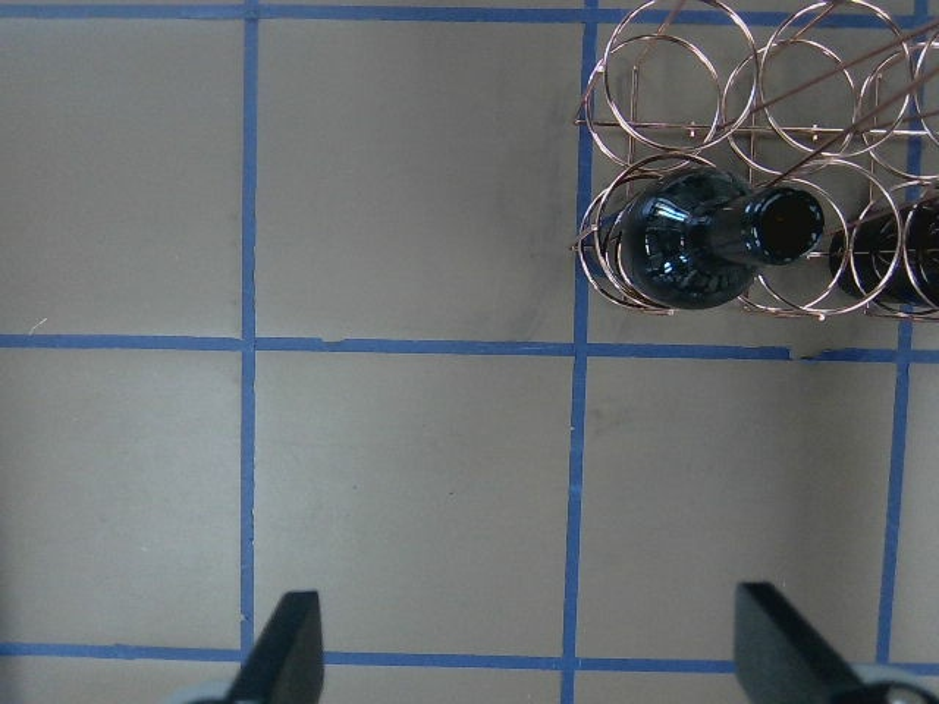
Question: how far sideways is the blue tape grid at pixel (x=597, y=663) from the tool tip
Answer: 8.2 cm to the right

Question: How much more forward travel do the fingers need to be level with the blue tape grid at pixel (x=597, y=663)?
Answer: 33.9 cm

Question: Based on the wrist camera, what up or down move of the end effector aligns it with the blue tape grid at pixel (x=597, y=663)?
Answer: 21.2 cm down

